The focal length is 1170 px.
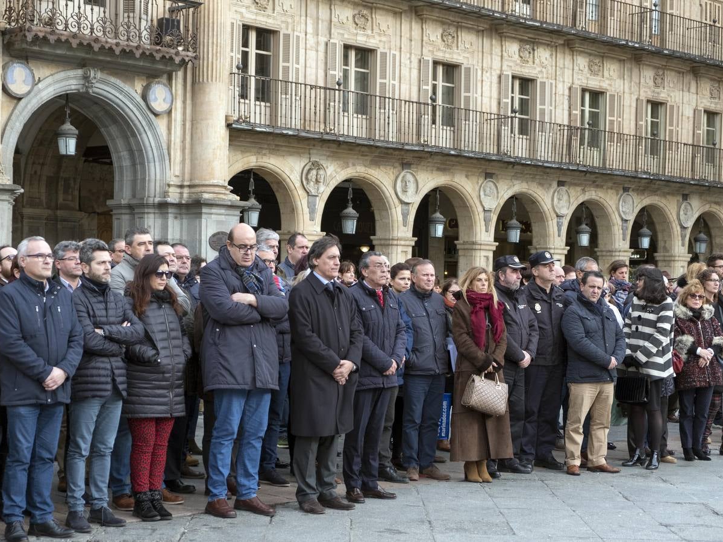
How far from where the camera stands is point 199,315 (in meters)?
8.44

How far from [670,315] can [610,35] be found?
729 inches

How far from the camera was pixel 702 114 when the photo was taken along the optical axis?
30545mm

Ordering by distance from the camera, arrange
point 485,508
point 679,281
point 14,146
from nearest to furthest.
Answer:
point 485,508, point 679,281, point 14,146

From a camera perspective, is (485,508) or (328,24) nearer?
(485,508)

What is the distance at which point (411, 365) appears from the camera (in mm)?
9665

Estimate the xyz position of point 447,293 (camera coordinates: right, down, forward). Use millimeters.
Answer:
(820, 216, 11197)

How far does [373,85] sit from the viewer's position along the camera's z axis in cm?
2361

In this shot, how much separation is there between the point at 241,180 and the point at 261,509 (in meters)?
17.7

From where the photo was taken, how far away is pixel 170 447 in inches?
343

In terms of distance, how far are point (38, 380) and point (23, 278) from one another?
64cm

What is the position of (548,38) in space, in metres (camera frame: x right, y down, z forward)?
(4.23, -5.27, 26.54)

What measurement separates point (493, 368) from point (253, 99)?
12890 millimetres

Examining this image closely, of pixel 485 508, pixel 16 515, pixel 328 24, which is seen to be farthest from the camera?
pixel 328 24

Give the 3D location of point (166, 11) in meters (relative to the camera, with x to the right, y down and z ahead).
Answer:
(-3.17, -4.23, 19.07)

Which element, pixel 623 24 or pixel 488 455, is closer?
pixel 488 455

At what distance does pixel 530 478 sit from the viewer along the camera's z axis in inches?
393

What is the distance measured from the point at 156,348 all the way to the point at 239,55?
14317mm

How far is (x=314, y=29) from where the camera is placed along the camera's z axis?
889 inches

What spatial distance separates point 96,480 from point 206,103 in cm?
1264

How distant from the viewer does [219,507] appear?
26.1 feet

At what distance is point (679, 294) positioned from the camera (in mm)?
11505

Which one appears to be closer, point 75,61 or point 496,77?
point 75,61
